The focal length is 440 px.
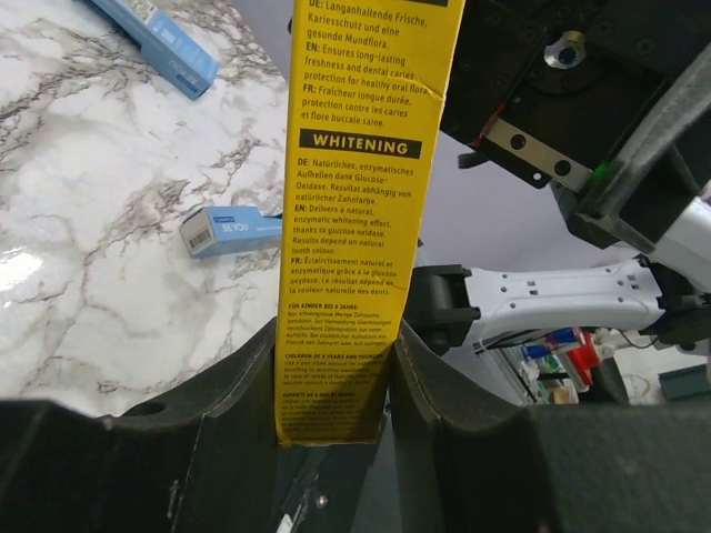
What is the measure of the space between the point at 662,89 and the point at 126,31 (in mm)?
459

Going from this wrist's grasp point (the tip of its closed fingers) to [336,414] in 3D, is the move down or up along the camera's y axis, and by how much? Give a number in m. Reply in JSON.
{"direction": "down", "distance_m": 0.021}

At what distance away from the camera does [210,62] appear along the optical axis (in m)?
0.449

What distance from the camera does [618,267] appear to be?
17.63 inches

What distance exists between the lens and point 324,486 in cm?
39.5

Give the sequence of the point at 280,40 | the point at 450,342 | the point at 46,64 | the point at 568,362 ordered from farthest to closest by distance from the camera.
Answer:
the point at 568,362 → the point at 280,40 → the point at 450,342 → the point at 46,64

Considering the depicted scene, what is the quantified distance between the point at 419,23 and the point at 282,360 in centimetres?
8.3

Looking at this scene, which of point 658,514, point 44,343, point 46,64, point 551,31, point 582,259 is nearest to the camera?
point 658,514

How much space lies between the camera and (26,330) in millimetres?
260

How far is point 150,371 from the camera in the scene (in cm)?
31.1

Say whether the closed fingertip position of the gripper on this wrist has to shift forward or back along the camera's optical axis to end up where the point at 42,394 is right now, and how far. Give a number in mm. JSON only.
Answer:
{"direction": "forward", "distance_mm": 105}

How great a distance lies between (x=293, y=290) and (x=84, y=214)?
11.27 inches

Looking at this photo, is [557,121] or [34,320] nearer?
[557,121]

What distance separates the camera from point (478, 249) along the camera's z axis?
2.454 feet

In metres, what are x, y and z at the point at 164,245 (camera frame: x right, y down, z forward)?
(-0.161, -0.022, 0.361)

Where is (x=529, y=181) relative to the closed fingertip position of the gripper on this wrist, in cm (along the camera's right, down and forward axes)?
(7.6, -5.6, 2.8)

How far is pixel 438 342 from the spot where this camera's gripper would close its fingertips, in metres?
0.286

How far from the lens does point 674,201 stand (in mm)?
143

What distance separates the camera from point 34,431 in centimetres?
3.6

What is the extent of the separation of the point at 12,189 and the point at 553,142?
325 millimetres

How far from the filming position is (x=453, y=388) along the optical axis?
8.4cm

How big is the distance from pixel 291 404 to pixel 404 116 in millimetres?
78

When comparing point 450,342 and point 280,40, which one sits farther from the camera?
point 280,40

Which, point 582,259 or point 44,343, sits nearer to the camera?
point 44,343

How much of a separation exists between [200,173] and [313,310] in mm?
366

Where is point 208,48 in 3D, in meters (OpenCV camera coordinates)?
(-0.178, -0.266, 0.512)

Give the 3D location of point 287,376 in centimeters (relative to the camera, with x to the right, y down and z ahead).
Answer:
(-1.8, 2.7, 11.3)
